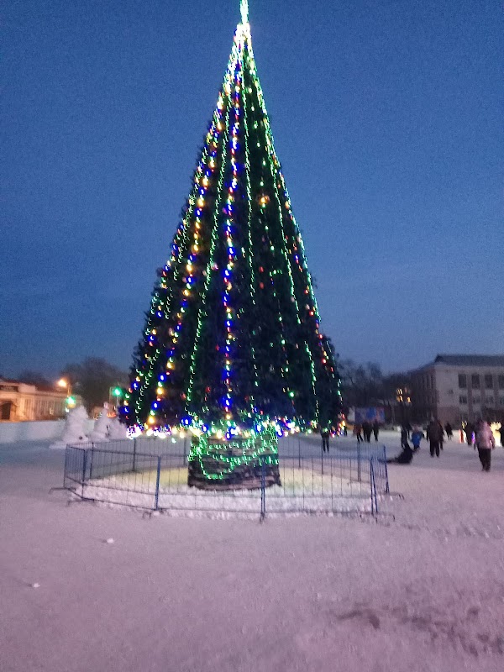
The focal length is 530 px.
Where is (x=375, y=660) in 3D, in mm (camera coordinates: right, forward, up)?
(958, 4086, -2510)

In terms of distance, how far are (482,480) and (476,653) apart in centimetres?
1163

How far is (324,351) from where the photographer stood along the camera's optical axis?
12.8m

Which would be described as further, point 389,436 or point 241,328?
point 389,436

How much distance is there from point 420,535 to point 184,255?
25.8 ft

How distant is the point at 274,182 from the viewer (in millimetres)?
12805

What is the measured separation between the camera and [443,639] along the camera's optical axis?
4.45m

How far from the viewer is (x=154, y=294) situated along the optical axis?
12891 millimetres

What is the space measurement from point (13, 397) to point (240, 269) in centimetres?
6505

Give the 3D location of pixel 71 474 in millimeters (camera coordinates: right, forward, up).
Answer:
(-4794, 14062, -3676)

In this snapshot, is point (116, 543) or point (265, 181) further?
point (265, 181)

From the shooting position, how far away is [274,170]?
13.0 meters

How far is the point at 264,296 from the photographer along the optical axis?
11.7 metres

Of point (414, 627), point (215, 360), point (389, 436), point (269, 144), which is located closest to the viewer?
point (414, 627)

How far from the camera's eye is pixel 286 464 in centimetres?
1908

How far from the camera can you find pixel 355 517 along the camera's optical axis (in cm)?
945

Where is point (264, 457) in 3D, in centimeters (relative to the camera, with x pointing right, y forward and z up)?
(27, 1192, -274)

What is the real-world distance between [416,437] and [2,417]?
50549mm

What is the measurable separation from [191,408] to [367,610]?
6573 mm

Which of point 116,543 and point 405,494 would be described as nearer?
point 116,543

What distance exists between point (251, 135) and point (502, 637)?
11.5m

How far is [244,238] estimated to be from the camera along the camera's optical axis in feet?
38.8

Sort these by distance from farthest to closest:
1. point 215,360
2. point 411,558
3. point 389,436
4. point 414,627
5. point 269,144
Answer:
point 389,436
point 269,144
point 215,360
point 411,558
point 414,627
